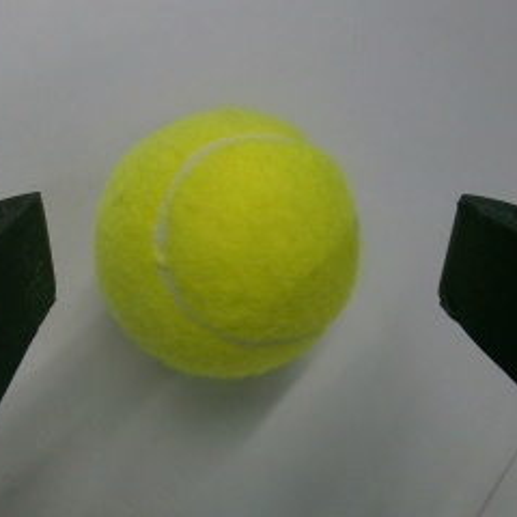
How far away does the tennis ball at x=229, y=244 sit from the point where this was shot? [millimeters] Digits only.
91
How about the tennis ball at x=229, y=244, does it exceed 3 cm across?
yes
